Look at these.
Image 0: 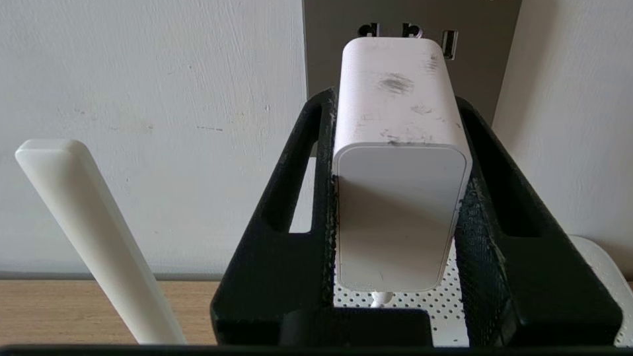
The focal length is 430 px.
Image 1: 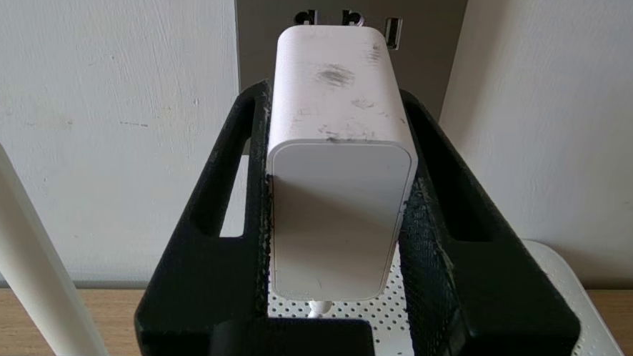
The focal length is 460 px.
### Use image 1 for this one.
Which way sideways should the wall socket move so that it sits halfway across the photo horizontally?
left

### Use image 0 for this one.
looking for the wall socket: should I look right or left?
right

